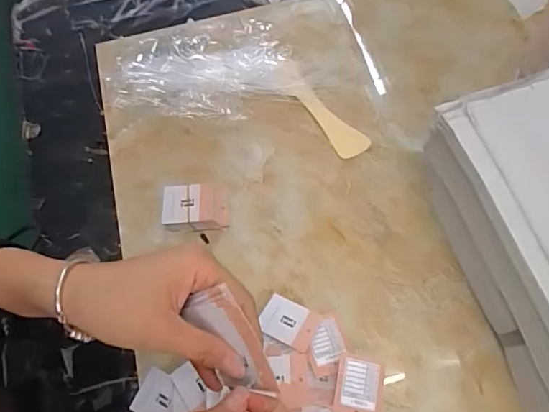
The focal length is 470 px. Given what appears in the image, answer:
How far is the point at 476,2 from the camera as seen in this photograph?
1.832 ft

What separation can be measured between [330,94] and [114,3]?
317mm

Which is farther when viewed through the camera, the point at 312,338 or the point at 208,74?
the point at 208,74

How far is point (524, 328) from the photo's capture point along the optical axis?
0.361 m

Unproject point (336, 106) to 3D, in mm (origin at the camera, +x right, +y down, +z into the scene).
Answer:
(68, -109, 513)

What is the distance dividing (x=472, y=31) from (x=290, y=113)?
0.236 m

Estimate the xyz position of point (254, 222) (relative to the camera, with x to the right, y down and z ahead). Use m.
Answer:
(-0.020, 0.016, 0.456)

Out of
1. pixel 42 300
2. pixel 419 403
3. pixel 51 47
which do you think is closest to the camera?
pixel 42 300

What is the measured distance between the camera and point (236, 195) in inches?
18.58

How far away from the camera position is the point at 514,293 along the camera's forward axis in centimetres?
36.8

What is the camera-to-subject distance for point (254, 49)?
0.472 m

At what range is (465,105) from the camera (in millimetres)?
382

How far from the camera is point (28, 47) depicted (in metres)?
0.580

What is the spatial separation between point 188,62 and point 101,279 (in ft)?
0.872

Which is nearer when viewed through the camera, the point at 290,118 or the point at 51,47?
the point at 290,118

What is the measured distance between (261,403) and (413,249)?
22.7 cm

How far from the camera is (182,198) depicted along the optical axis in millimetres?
448

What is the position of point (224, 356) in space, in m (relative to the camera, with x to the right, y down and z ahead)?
(-0.030, 0.089, 0.279)

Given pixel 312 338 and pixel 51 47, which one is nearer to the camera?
pixel 312 338

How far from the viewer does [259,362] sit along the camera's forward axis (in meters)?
0.276

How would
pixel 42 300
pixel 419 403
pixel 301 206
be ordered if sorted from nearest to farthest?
pixel 42 300 → pixel 419 403 → pixel 301 206

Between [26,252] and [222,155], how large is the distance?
0.235 m

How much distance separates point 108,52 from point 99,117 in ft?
0.293
